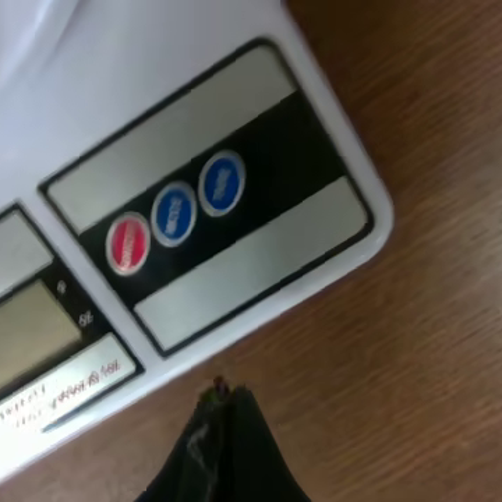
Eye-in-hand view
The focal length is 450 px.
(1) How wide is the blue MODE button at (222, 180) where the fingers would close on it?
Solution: 11 mm.
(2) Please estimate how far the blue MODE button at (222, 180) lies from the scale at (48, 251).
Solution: 48 mm.
